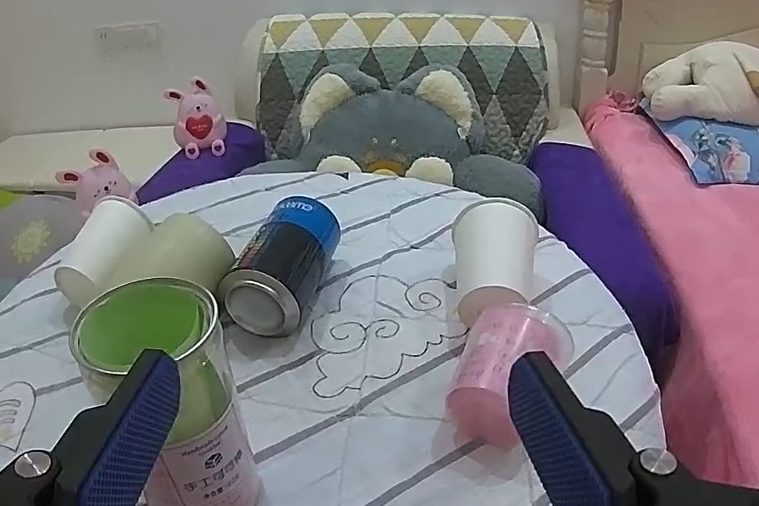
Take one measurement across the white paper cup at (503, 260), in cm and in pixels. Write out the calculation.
Physical size ≈ 5.8 cm
Opposite edges: (455, 264), (533, 258)
Size in pixels = sqrt((533 - 455)^2 + (264 - 258)^2) = 78 px
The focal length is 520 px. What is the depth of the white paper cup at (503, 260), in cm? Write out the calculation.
Distance from the camera = focal length * physical size / size in pixels = 520 * 5.8 / 78 = 38.7 cm
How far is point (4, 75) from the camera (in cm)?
153.9
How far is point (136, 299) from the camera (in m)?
0.227
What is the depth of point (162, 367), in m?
0.105
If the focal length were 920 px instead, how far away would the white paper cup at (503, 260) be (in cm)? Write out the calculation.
Distance from the camera = focal length * physical size / size in pixels = 920 * 5.8 / 78 = 68.4 cm
